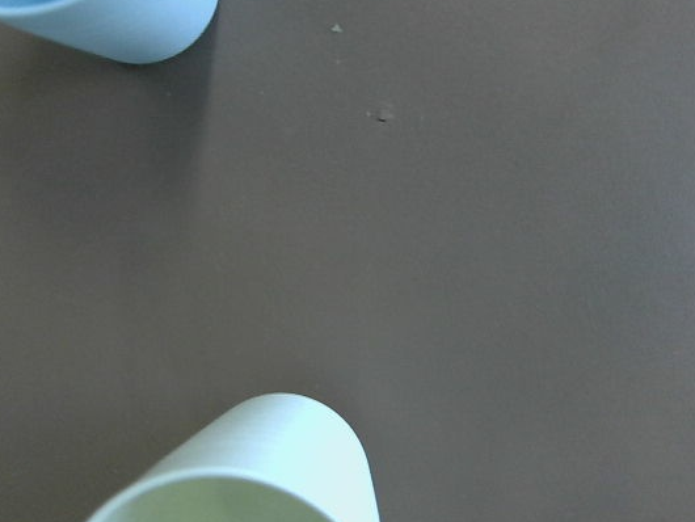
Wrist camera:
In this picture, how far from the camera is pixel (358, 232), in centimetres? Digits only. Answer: 21.6
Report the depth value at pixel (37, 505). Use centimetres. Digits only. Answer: 22.4
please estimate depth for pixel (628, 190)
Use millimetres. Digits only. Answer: 213
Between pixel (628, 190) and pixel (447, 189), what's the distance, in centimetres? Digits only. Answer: 6.2
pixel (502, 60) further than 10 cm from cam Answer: yes
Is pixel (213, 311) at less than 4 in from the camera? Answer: no
